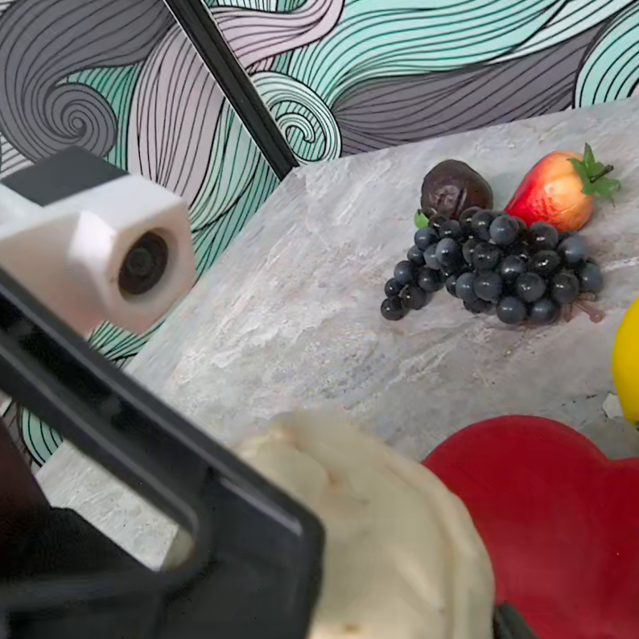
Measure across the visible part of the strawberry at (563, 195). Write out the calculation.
Physical size ≈ 5.1 cm
Opposite edges: (534, 167), (588, 219)
Size in the image = √((588 − 534)² + (219 − 167)²) = 75 px
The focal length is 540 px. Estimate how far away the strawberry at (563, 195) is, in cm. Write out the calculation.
Distance = focal length × physical size / size in the image = 540 × 5.1 / 75 = 36.7 cm
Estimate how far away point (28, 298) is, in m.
0.07
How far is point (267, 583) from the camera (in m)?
0.06
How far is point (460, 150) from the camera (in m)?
0.59
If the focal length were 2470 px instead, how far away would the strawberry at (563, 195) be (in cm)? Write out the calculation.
Distance = focal length × physical size / size in the image = 2470 × 5.1 / 75 = 168.0 cm
